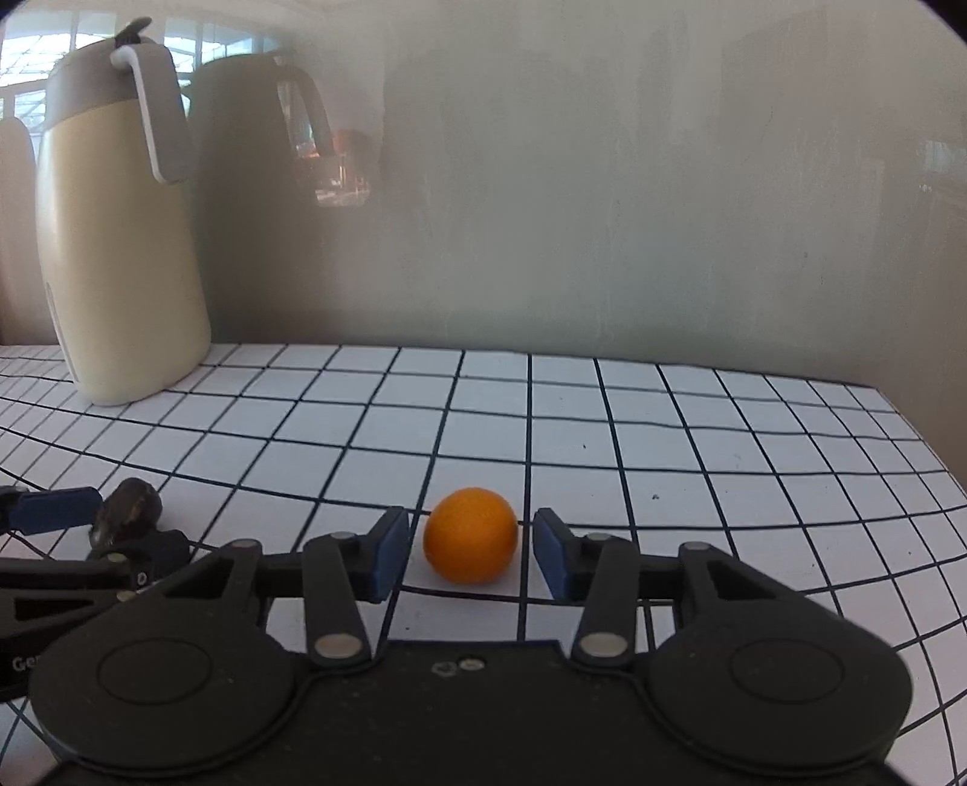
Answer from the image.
Operator: In a mirrored copy of the camera image, which side of the dark fruit seen at (127, 514) would the small orange fruit seen at (471, 535) appear on: left or right?
Robot: left
Operator: If a tool sweeps the small orange fruit seen at (471, 535) leftward in the camera image, does the small orange fruit seen at (471, 535) get closer to the dark fruit seen at (127, 514)?
Robot: yes
